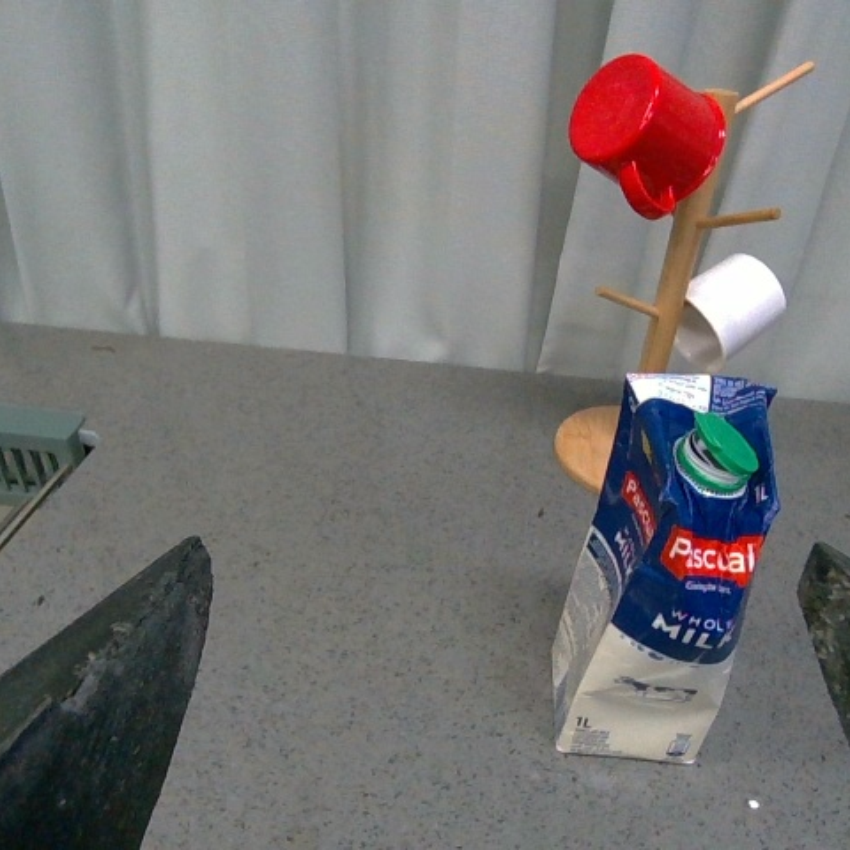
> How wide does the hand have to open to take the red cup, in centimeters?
9.2 centimeters
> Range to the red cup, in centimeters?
39.7 centimeters
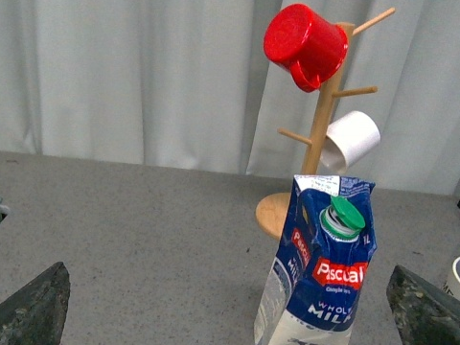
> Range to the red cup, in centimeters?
39.6 centimeters
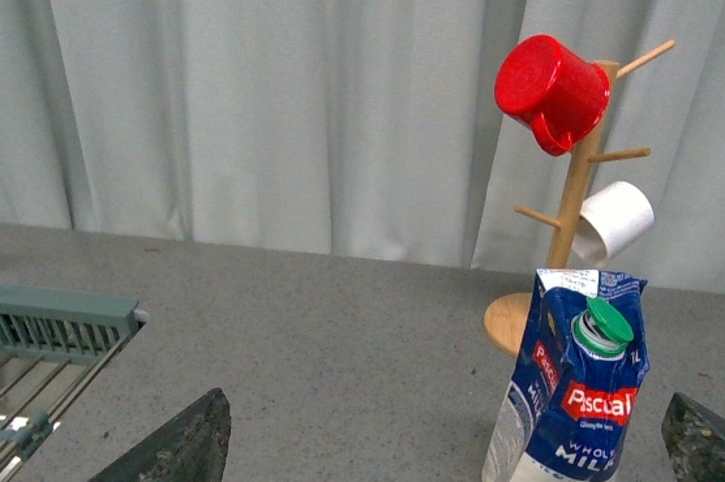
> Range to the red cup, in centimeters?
39.8 centimeters
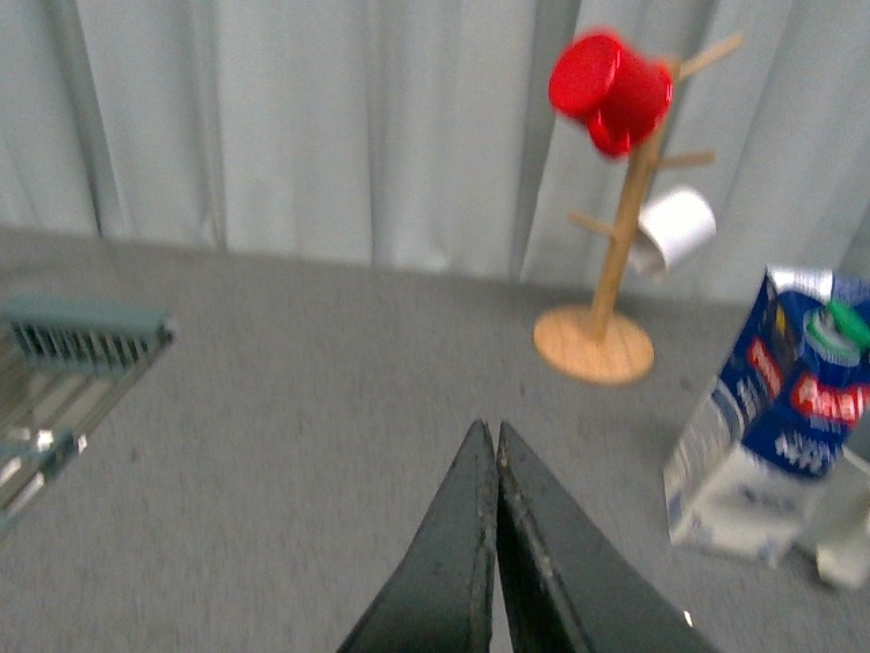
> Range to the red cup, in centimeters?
38.3 centimeters
